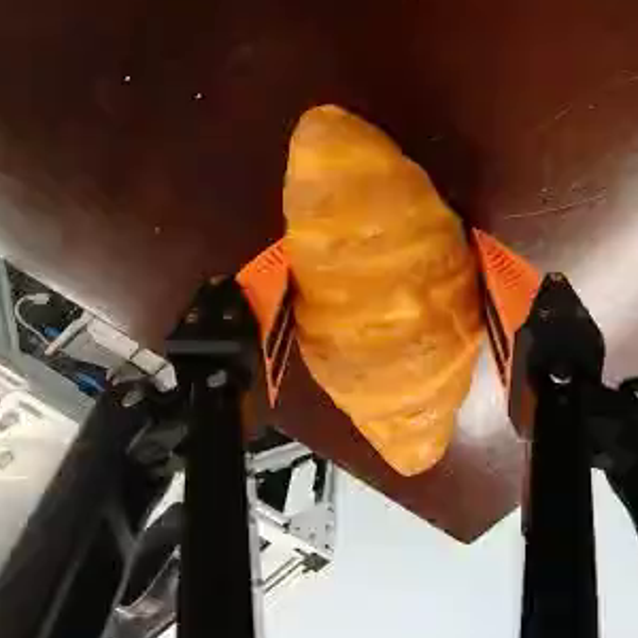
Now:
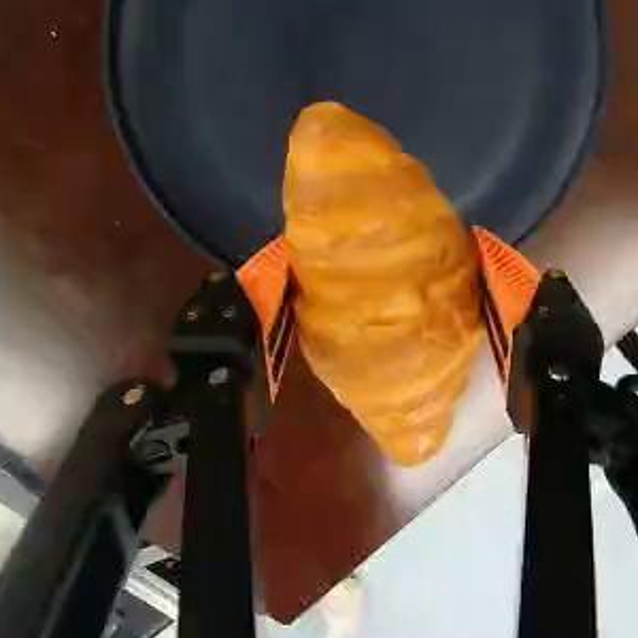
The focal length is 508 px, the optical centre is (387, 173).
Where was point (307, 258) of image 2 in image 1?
moved
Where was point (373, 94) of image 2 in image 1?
out of view
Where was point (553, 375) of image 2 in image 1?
on the gripper
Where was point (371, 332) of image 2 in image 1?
moved
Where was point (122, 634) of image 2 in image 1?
hidden
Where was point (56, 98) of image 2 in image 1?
out of view
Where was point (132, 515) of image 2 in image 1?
on the gripper
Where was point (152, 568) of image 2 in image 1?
hidden
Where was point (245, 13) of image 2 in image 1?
out of view
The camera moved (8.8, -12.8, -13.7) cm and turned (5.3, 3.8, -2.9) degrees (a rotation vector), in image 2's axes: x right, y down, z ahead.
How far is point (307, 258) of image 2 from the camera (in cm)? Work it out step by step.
Same point in image 1: it moved, so can't triangulate
Estimated depth ≈ 15.6 cm
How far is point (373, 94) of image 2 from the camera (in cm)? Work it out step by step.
Same point in image 1: out of view, so can't triangulate
Estimated depth ≈ 27.5 cm
